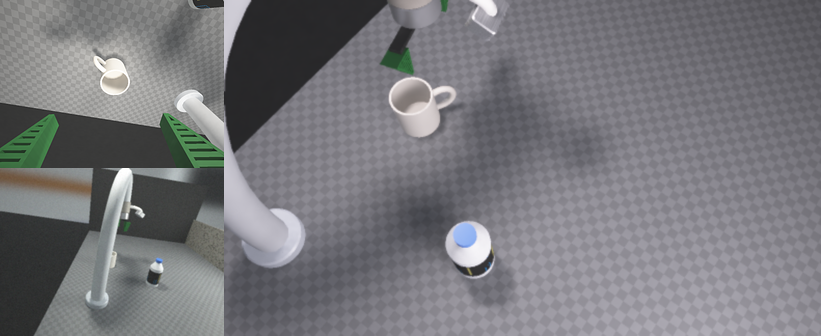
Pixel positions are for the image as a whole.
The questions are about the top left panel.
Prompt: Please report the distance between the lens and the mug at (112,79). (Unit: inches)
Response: About 13.1 inches.

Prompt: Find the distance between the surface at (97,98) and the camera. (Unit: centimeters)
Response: Roughly 37.4 centimeters.

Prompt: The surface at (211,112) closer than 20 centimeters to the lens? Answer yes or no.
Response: No.

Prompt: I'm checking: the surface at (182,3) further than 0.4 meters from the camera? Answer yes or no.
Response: No.

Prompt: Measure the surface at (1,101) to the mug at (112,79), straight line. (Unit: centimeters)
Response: ~37.4 centimeters

